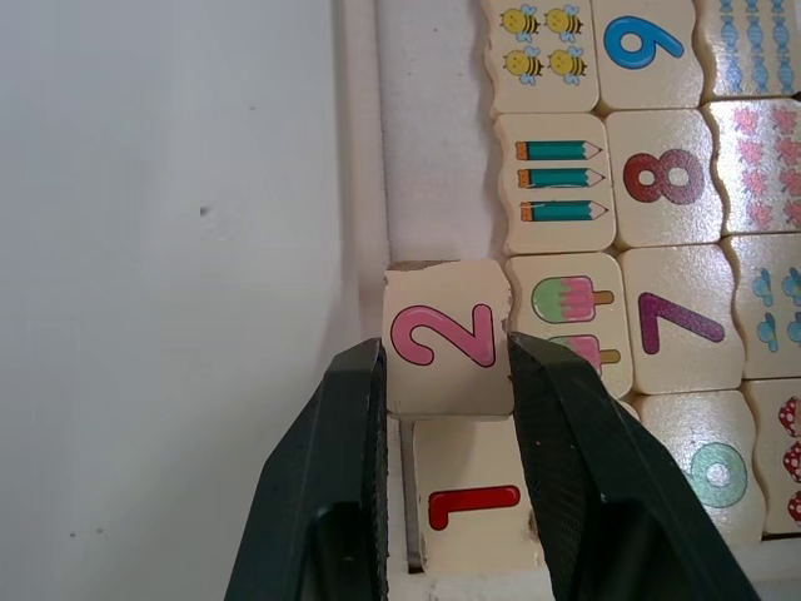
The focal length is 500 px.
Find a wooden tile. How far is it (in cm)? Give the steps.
Position in the image: (446, 309)
Opposite edges: (445, 263), (449, 414)
Size in the image = √((449 − 445)² + (414 − 263)²) = 151 px
Real size ≈ 3.1 cm
Distance = focal length × real size ÷ size in the image = 500 × 3.1 ÷ 151 = 10.3 cm
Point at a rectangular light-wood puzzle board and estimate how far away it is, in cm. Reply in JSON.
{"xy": [663, 182], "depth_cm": 12.1}
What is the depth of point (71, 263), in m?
0.116
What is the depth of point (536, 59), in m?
0.124
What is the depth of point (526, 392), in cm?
8.8
